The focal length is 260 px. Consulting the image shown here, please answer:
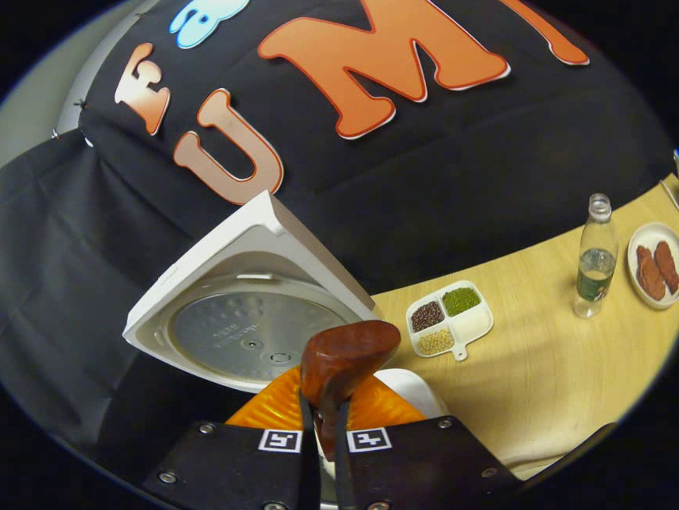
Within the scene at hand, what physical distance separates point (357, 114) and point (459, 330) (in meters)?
0.470

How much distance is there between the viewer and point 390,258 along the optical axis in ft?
1.972

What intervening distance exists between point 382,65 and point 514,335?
549 mm

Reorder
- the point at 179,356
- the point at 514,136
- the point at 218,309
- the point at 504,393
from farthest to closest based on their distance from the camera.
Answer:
the point at 514,136 > the point at 504,393 > the point at 179,356 > the point at 218,309

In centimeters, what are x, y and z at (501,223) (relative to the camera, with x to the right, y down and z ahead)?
(34.8, -7.3, 44.7)

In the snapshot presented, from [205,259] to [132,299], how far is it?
0.624 m

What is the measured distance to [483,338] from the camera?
1.187 feet

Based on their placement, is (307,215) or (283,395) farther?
(307,215)

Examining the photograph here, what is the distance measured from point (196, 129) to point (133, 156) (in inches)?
10.79

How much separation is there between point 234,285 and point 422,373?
0.387 meters

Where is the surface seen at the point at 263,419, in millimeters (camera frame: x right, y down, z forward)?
(-29, 76, 76)

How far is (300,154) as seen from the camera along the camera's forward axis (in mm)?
456

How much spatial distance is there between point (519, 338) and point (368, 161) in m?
0.451

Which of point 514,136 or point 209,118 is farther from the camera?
point 209,118

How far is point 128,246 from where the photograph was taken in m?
0.519

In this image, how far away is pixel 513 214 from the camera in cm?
42.2

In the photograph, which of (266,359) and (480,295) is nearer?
(266,359)

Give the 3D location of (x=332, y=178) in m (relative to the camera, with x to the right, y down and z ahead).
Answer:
(-0.013, -0.176, 0.483)

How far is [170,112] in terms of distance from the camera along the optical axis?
0.410 metres

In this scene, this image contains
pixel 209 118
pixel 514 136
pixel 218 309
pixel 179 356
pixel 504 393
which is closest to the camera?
pixel 218 309

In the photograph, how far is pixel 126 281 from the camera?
1.548 ft

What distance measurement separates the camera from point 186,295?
151 mm

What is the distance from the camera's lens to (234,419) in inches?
2.88
